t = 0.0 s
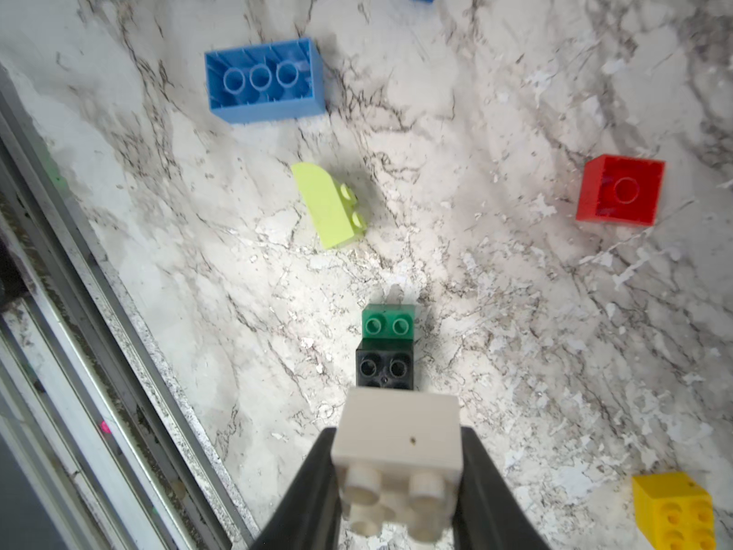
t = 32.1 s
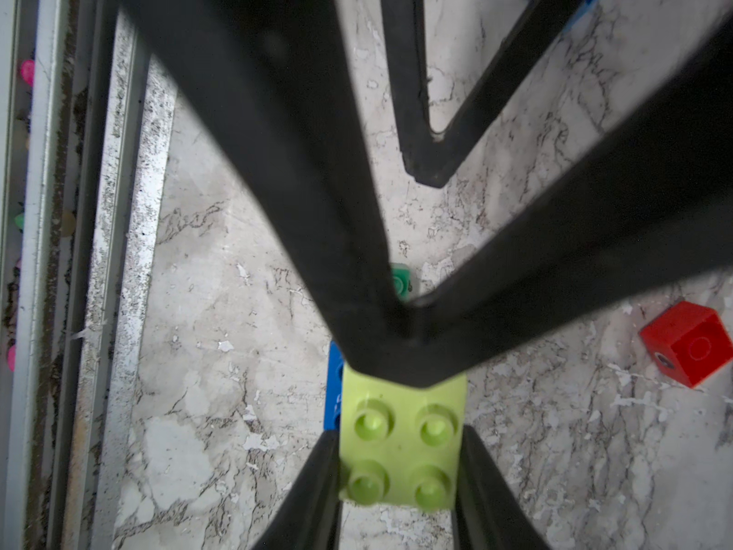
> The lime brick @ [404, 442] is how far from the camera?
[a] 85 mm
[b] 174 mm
a
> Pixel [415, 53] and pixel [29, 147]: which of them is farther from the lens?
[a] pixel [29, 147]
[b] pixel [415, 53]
a
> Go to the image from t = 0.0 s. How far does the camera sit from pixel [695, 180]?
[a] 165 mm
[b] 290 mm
a
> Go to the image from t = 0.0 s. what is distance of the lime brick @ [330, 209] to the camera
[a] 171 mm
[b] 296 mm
a
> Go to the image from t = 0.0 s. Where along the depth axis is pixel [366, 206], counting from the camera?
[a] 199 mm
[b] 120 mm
a
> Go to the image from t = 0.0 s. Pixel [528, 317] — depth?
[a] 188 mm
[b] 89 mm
a
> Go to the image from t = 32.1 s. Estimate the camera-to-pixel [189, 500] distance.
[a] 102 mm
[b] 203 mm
b
